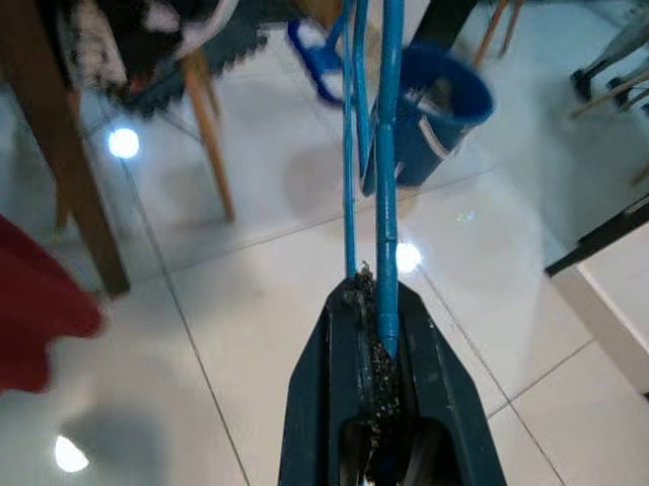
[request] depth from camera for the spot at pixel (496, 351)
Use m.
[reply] 1.018 m
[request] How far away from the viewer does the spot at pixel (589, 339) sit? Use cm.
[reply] 111.3 cm
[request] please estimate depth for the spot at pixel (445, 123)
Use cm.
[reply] 96.9 cm
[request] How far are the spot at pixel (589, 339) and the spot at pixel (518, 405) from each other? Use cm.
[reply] 33.4 cm
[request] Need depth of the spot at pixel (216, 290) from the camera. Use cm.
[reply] 89.8 cm
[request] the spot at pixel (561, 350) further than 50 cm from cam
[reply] Yes
